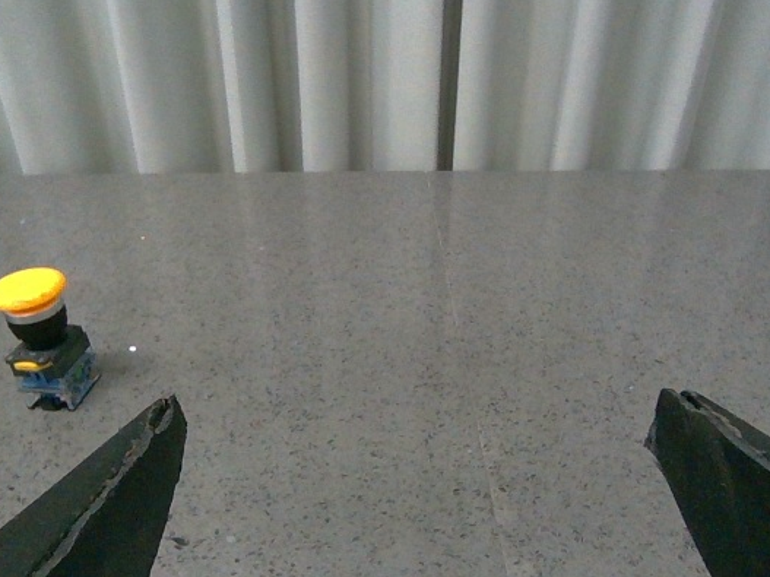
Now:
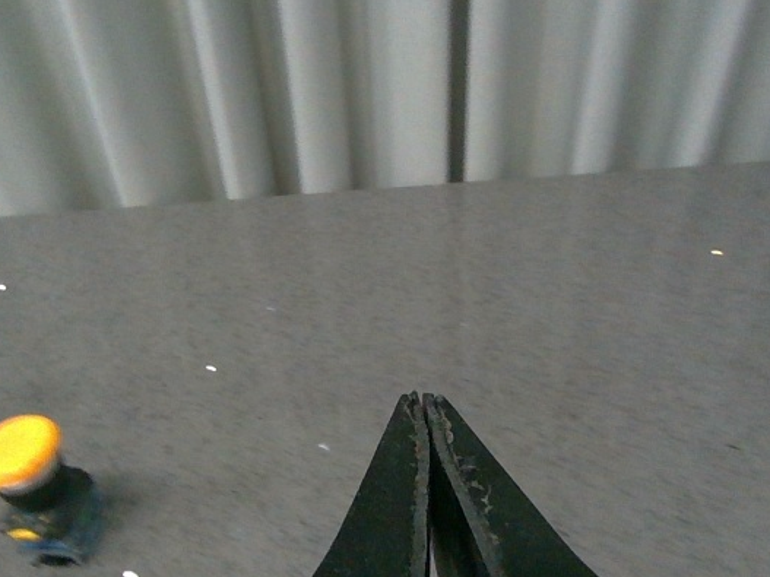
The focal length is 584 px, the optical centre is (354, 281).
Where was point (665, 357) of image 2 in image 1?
[611, 300]
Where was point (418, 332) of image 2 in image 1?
[392, 271]
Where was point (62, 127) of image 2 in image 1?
[92, 95]
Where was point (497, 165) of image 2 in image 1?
[482, 156]
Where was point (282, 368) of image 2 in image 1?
[267, 290]
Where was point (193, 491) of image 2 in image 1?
[175, 366]
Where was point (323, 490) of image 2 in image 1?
[290, 371]
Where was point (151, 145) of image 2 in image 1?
[170, 115]
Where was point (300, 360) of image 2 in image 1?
[283, 285]
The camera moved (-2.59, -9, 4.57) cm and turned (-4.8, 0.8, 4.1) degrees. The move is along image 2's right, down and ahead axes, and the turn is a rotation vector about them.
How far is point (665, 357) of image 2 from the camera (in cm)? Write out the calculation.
Match in image 1: (611, 300)
Lens distortion: small
Without the rotation = (611, 300) rotated by (4.8, -0.8, -4.1) degrees = (601, 233)
Parallax in y = 233 − 357 = -124 px
Pixels from centre = 233 − 281 = -48 px
Depth = (focal length × move down − pixels from centre × move ahead) / parallax = (584 × (-9) − (-48) × 4.57) / (-124) = (-5256 − (-219.36)) / (-124) = -5036.64 / (-124) = 40.6 cm
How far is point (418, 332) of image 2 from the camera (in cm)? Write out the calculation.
Match in image 1: (392, 271)
Lens distortion: small
Without the rotation = (392, 271) rotated by (4.8, -0.8, -4.1) degrees = (381, 220)
Parallax in y = 220 − 332 = -112 px
Pixels from centre = 220 − 281 = -61 px
Depth = (focal length × move down − pixels from centre × move ahead) / parallax = (584 × (-9) − (-61) × 4.57) / (-112) = (-5256 − (-278.77)) / (-112) = -4977.23 / (-112) = 44.4 cm
